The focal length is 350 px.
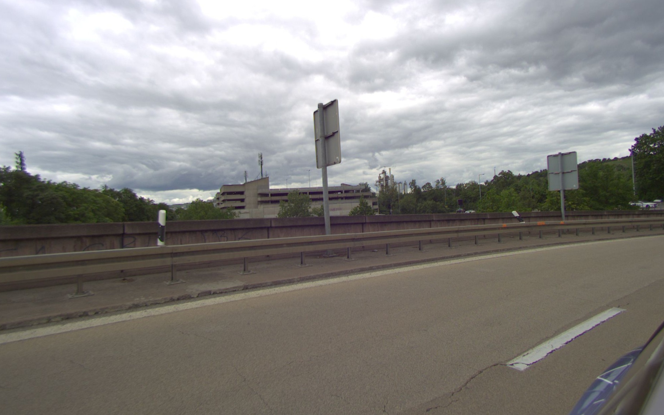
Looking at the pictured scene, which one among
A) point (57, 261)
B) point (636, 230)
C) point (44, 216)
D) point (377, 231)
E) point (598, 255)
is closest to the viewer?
point (57, 261)

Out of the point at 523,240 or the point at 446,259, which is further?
the point at 523,240

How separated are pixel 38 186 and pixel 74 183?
771cm

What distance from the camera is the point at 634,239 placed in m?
13.6

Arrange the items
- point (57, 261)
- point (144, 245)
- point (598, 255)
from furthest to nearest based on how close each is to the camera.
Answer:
point (598, 255) → point (144, 245) → point (57, 261)

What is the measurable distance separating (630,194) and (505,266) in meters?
56.7

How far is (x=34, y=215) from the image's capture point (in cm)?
4308

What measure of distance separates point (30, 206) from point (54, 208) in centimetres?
600

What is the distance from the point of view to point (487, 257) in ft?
30.1

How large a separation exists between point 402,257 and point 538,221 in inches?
281

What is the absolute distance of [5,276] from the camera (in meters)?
4.33

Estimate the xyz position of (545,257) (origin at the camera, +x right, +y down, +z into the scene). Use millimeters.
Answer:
(5588, 1248, 9353)

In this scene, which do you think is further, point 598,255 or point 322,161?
point 598,255

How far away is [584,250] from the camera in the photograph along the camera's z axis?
1067 cm

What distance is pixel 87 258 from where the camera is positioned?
193 inches

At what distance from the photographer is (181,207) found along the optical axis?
57937mm

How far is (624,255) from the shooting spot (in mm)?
9660

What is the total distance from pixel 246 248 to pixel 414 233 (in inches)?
189

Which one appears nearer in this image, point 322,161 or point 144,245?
point 144,245

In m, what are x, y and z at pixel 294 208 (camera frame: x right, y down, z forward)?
(-4.12, 0.11, 38.85)

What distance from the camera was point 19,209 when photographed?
44.0 meters

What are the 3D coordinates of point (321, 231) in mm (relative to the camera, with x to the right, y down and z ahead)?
(-283, 605, 9154)

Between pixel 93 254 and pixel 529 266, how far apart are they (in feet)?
27.5
